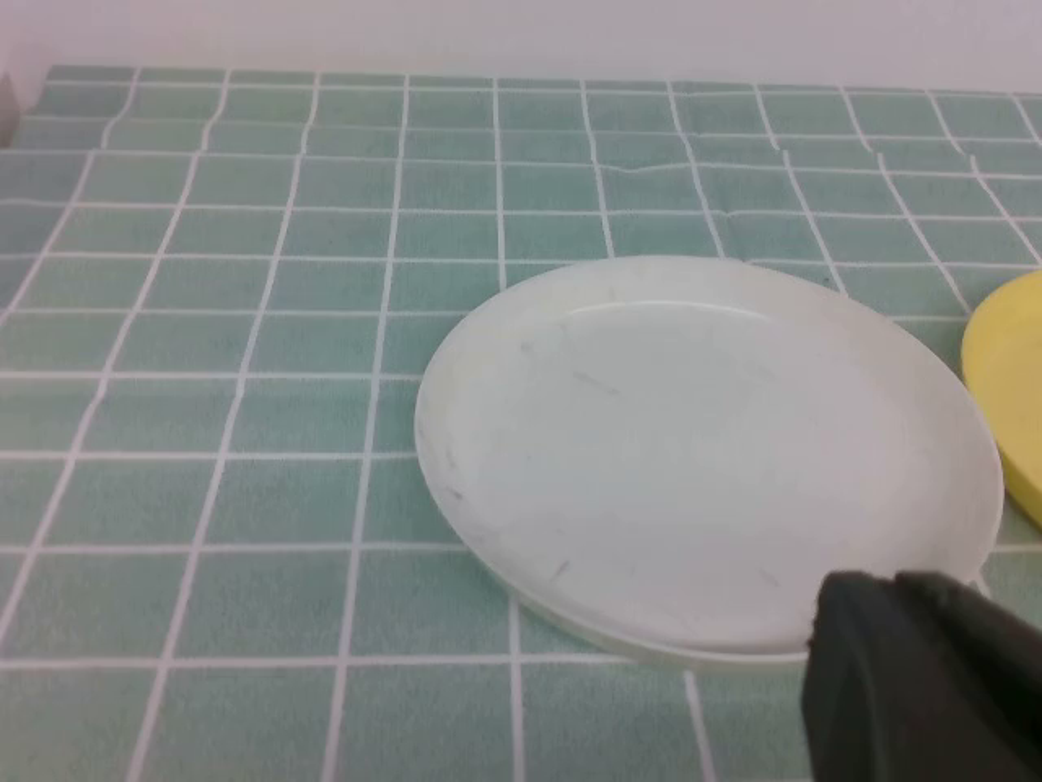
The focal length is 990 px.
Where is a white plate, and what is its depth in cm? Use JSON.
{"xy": [660, 440], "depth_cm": 35.3}
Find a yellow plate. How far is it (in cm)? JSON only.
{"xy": [1003, 333], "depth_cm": 41.1}
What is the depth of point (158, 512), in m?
0.321
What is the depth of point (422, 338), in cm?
39.3
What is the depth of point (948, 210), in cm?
48.7
